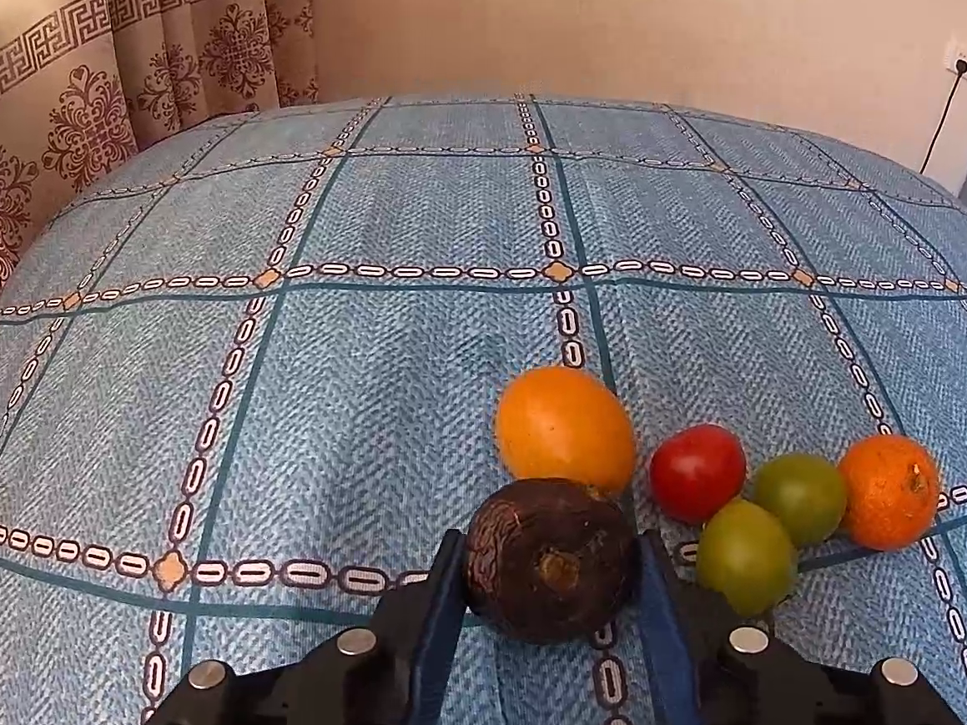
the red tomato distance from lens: 13.4 cm
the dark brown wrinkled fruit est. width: 3.7 cm
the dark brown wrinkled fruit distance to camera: 10.6 cm
